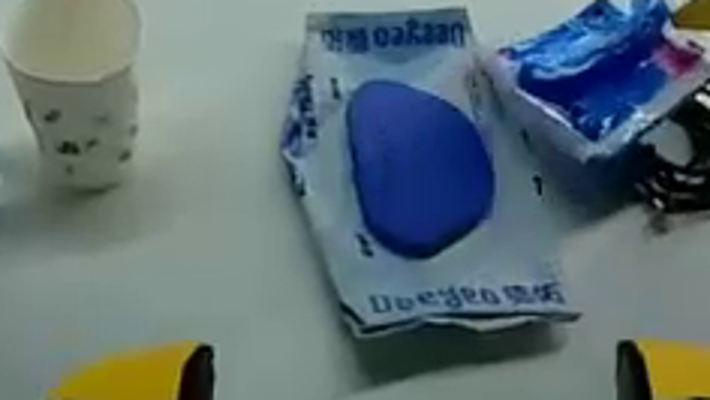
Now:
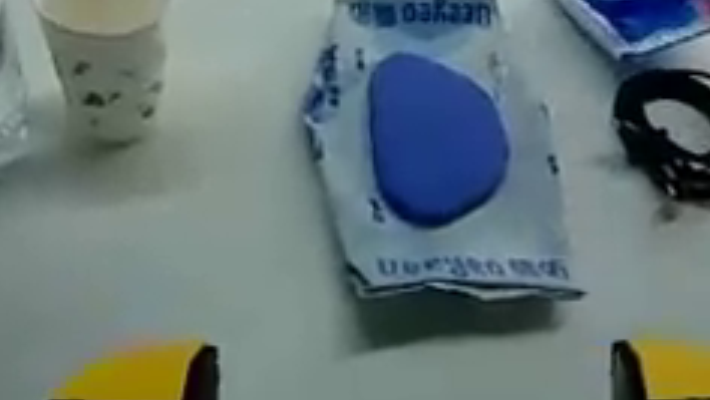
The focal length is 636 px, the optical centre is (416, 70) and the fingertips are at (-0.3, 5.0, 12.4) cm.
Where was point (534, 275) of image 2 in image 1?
[529, 301]
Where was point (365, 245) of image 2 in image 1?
[356, 281]
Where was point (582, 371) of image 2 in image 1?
[581, 394]
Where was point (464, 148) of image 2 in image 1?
[448, 175]
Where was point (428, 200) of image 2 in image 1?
[416, 230]
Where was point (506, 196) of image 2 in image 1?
[494, 221]
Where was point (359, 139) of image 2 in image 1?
[340, 171]
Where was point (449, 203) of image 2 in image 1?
[437, 231]
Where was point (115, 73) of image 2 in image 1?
[89, 120]
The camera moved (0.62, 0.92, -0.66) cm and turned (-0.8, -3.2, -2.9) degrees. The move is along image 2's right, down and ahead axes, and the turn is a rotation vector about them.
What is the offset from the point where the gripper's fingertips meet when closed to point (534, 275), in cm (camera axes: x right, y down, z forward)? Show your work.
In image 1: (529, 301)
Lens distortion: too large to triangulate
Estimated depth ≈ 26.7 cm
Right of the camera ≈ 5.2 cm
Down from the camera ≈ 9.1 cm
Offset = (right, down, depth) - fingertips = (5.2, 9.1, 26.7) - (-0.3, 5.0, 12.4) = (5.5, 4.1, 14.3) cm
Between the fingers? no
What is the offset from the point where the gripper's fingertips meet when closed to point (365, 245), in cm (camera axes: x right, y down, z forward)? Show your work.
In image 1: (356, 281)
Lens distortion: too large to triangulate
Estimated depth ≈ 26.9 cm
Right of the camera ≈ -2.2 cm
Down from the camera ≈ 7.6 cm
Offset = (right, down, depth) - fingertips = (-2.2, 7.6, 26.9) - (-0.3, 5.0, 12.4) = (-1.9, 2.6, 14.5) cm
Between the fingers? no
